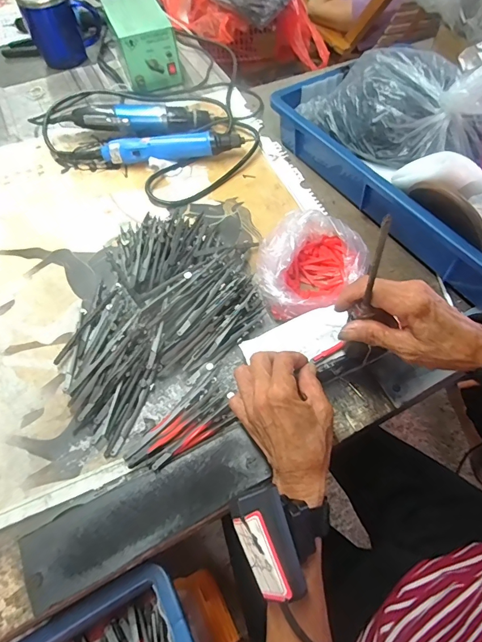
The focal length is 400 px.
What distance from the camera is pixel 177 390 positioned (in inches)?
17.13

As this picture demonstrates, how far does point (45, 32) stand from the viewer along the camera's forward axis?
70.9cm

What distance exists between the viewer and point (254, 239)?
1.748 feet

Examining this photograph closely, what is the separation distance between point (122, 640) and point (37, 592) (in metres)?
0.120

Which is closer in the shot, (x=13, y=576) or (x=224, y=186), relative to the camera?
(x=13, y=576)

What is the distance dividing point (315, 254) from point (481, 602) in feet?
1.204

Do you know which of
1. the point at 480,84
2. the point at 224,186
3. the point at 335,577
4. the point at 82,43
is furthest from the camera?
the point at 82,43

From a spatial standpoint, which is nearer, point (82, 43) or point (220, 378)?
point (220, 378)

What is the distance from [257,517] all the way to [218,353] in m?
0.195

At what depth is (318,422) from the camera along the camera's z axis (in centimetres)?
33.1

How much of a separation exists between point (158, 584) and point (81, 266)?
36.2 centimetres

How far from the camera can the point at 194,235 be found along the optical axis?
0.514 metres

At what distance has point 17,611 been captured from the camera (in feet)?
1.149

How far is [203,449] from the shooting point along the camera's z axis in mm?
393

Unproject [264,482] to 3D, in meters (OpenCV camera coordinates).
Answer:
(0.023, 0.146, 0.376)

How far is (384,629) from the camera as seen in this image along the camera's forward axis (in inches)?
14.14

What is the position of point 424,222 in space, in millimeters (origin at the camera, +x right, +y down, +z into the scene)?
(210, -113, 439)

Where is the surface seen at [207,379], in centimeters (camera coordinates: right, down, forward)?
(-3.4, 6.1, 43.3)

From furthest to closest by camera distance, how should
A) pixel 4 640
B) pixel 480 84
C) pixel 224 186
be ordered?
pixel 224 186, pixel 480 84, pixel 4 640

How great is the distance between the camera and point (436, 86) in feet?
1.546

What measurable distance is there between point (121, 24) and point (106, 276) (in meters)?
0.455

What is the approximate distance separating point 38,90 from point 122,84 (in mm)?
150
